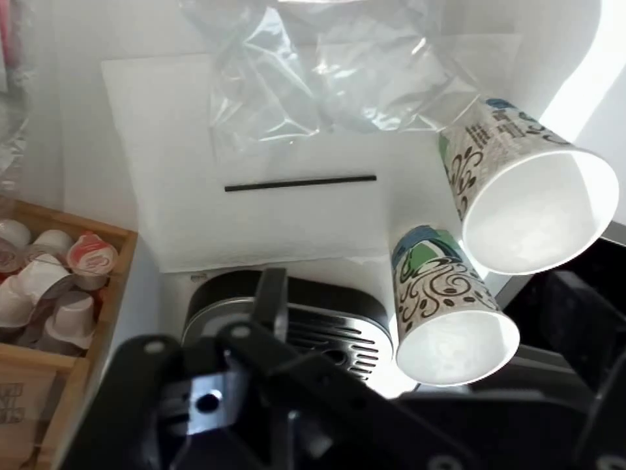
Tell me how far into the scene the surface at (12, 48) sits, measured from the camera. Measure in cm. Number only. 31.0
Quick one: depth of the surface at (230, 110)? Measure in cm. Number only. 27.1
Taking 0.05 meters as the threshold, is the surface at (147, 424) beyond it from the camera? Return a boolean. true
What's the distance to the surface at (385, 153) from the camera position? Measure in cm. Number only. 36.8
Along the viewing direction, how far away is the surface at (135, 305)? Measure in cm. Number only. 45.9
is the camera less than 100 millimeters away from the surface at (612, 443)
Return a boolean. true
